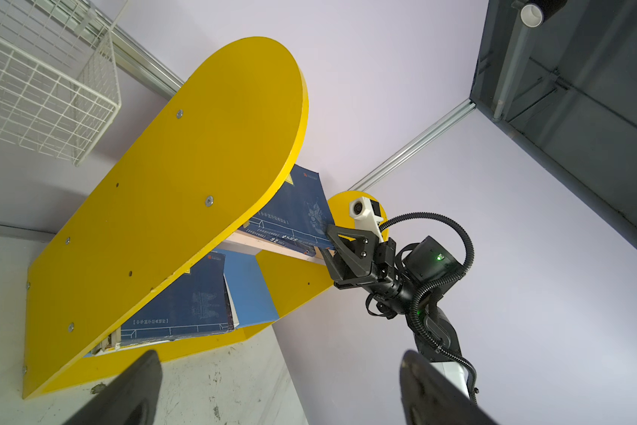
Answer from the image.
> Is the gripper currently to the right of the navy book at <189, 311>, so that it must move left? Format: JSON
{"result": true}
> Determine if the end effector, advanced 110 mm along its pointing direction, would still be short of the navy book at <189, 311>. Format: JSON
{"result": true}
